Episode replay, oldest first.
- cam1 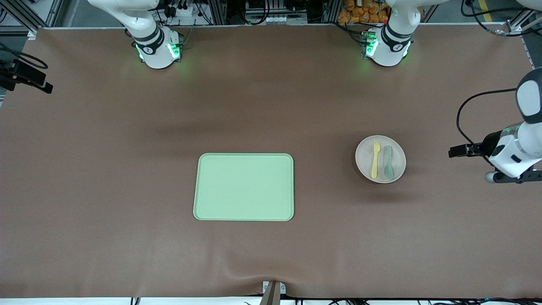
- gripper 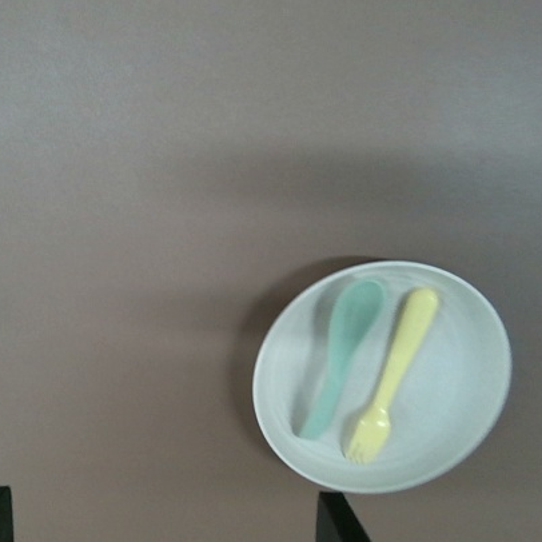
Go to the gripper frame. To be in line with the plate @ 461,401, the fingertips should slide 23 cm right.
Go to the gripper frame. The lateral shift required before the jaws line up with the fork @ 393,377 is 17 cm right.
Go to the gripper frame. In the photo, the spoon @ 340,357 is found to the right of the gripper.
